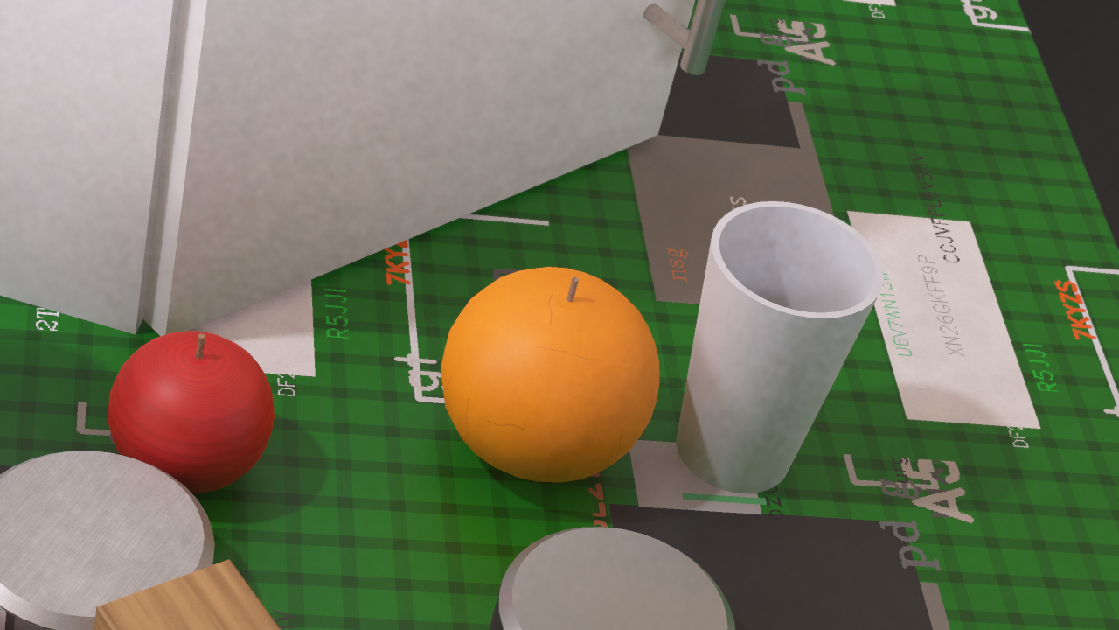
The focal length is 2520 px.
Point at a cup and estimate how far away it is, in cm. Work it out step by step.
Pixel: (767, 345)
Edge pixels: (756, 491), (806, 206)
Apparent size = √((806 - 756)² + (491 - 206)²) = 289 px
Actual size ≈ 11.4 cm
Depth = focal length · actual size / apparent size = 2520 · 11.4 / 289 = 99.4 cm
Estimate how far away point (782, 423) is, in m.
0.96
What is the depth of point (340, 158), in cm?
99.0
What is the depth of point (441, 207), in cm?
106.1
